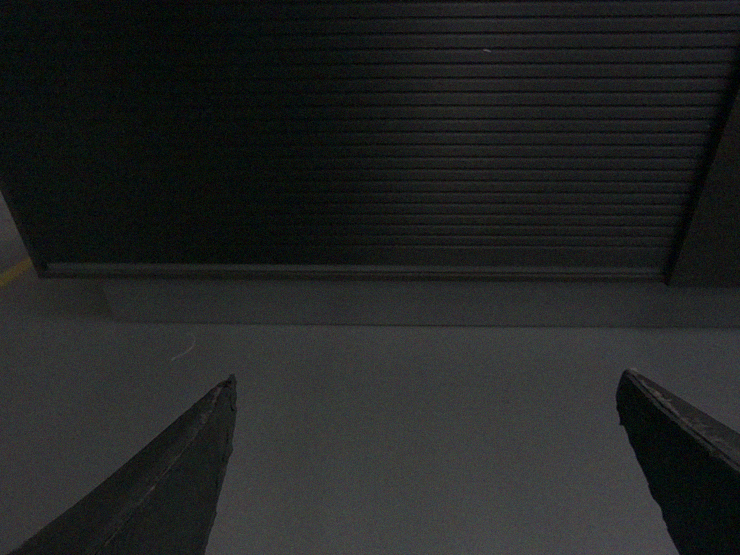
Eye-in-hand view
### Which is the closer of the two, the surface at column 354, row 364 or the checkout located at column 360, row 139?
the checkout located at column 360, row 139

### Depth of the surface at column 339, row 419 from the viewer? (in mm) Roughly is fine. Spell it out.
eight hundred seventy-five millimetres

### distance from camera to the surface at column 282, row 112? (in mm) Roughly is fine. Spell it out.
seven hundred ninety-four millimetres

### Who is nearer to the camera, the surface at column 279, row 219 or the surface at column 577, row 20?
the surface at column 577, row 20

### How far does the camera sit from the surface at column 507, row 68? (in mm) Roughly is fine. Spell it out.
seven hundred fifty-eight millimetres

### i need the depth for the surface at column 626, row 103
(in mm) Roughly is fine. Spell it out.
seven hundred eighty millimetres

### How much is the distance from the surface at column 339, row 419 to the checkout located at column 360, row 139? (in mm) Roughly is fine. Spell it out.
five hundred thirteen millimetres

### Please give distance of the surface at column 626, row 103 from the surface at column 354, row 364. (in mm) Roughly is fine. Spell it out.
seven hundred eight millimetres

